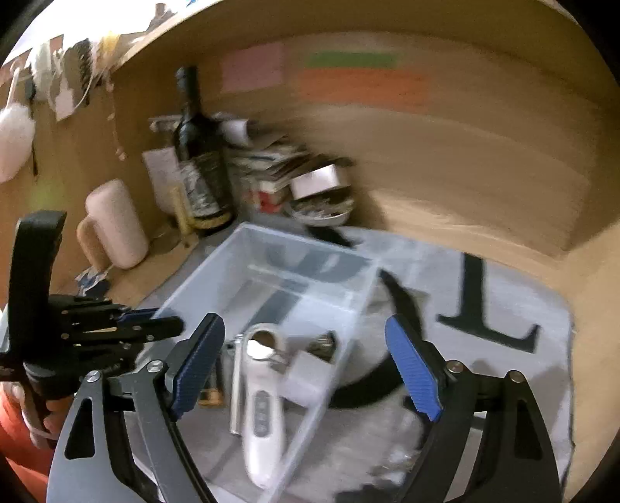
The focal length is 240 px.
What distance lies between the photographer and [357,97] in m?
0.300

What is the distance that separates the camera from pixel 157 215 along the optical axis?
43.5 cm

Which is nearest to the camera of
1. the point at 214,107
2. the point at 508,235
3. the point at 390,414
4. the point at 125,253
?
the point at 390,414

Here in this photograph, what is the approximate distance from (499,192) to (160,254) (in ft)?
1.908

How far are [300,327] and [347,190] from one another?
0.799 feet

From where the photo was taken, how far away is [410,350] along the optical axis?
8.6 centimetres

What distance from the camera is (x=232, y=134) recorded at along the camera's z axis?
301 millimetres

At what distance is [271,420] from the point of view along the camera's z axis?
0.159 m

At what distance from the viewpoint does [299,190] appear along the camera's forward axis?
14.28 inches

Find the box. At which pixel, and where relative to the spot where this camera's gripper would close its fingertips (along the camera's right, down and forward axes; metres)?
(271, 267), offset (-0.041, -0.024, 0.169)

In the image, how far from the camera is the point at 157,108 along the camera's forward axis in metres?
0.339

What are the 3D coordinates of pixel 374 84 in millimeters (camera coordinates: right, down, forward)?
(105, -255, 275)

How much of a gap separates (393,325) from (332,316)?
6.27 inches

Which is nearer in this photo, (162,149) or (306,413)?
(306,413)

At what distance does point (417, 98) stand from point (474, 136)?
0.100 metres

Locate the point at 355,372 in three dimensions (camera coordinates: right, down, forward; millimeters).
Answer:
(51, 113, 209)

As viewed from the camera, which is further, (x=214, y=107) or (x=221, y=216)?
(x=214, y=107)

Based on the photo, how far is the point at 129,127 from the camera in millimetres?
303
